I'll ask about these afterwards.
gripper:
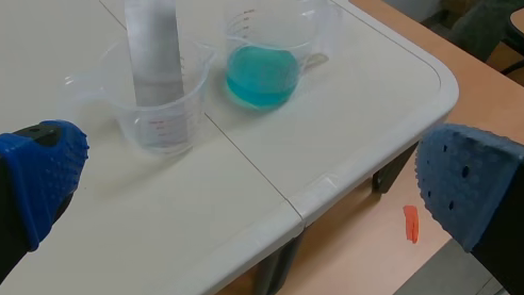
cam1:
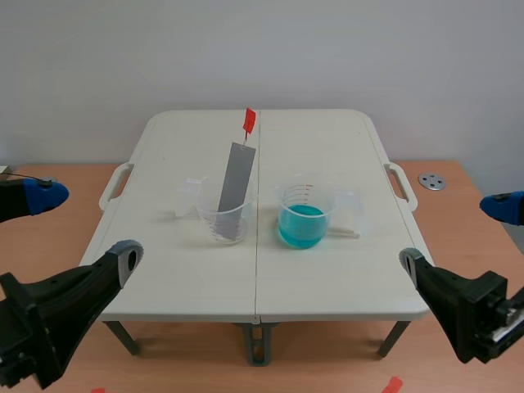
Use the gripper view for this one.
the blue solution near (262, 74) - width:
0.07 m
